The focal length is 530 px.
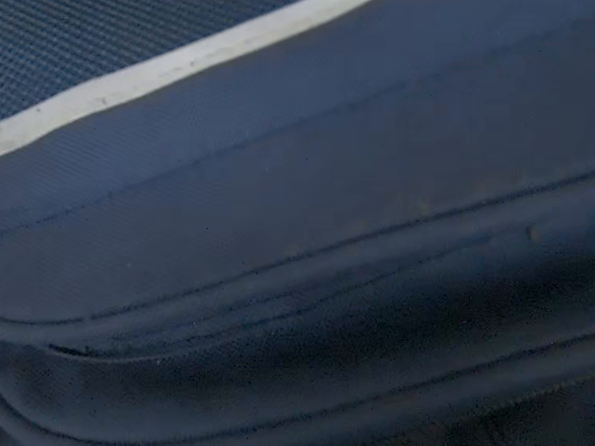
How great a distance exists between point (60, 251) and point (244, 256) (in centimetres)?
4.1

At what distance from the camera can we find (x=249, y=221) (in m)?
0.103

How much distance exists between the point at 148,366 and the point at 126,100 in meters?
0.056

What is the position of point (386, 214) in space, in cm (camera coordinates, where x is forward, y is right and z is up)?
(10.0, 1.5, 0.1)

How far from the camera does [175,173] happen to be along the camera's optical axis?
11.2 cm

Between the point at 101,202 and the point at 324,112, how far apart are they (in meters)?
0.050

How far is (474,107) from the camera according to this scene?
10.8 cm

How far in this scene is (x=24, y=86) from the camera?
12.2 cm

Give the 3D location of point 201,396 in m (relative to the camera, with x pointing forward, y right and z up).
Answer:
(0.101, -0.019, -0.033)

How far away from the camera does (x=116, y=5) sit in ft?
0.422

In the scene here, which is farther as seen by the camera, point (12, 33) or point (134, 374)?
point (12, 33)

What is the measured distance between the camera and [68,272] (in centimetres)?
10.3

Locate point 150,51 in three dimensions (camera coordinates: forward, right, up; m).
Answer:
(0.122, -0.034, 0.036)

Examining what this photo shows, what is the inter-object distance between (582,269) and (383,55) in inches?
2.14

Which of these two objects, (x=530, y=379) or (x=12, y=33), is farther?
(x=12, y=33)

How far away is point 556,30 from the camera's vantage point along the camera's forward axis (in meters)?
0.115

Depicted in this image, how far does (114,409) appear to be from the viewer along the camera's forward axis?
0.330 ft

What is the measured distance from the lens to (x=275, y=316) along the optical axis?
0.342 ft

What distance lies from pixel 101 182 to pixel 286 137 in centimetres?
4.1
